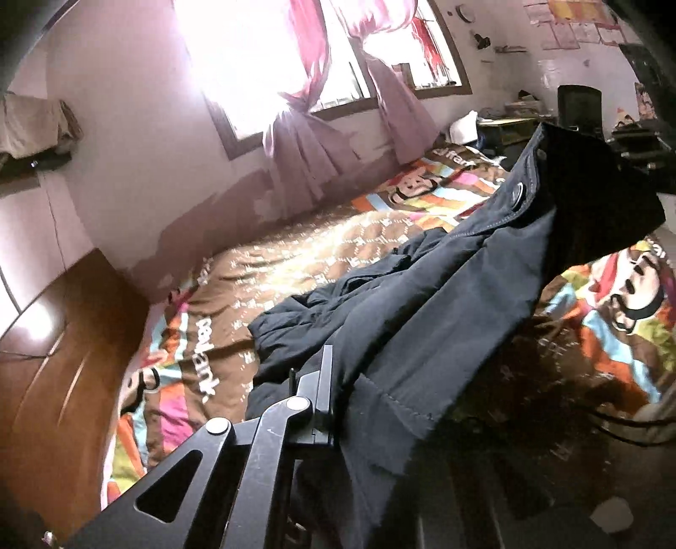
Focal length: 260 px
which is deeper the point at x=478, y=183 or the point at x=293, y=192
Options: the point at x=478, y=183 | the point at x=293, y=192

the point at x=293, y=192

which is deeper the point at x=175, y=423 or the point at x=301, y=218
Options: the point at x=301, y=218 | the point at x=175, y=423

the point at x=301, y=218

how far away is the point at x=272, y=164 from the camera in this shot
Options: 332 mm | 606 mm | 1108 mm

1108 mm

